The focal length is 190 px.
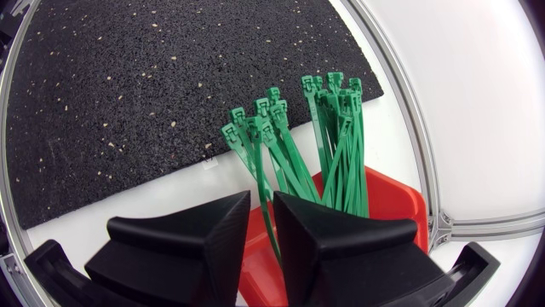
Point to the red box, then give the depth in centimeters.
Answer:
[392, 205], 13.4 centimeters

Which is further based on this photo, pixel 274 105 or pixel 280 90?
pixel 280 90

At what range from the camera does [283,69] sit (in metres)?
0.22

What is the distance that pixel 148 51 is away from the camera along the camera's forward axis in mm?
161

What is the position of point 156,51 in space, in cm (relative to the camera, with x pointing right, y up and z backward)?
(-11.4, 9.7, -16.4)

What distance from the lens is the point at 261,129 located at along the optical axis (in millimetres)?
106

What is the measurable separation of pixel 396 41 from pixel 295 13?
0.877 feet

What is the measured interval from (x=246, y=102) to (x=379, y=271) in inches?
7.13

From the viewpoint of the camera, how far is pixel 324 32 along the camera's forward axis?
26.7cm

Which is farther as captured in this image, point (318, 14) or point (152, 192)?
point (318, 14)

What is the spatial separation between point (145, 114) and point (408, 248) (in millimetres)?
197

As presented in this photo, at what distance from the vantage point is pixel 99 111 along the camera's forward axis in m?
0.13

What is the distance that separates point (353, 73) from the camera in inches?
10.66

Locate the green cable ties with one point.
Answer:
(335, 146)

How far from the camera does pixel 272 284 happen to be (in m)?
0.17

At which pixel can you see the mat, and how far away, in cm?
(153, 94), 15.8 cm

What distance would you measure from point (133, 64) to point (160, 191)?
0.429 ft

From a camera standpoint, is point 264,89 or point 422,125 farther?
point 422,125

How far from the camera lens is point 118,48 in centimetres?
14.7

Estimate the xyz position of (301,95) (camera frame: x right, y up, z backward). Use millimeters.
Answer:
(44, 56, -220)
